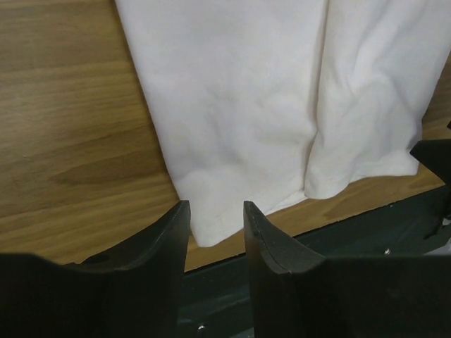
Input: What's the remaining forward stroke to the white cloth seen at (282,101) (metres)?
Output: 0.061 metres
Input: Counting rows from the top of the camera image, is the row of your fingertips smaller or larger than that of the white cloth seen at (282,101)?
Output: Larger
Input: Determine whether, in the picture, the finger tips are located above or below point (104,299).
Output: Above
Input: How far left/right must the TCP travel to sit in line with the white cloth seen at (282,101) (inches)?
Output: Right: 1.6 inches
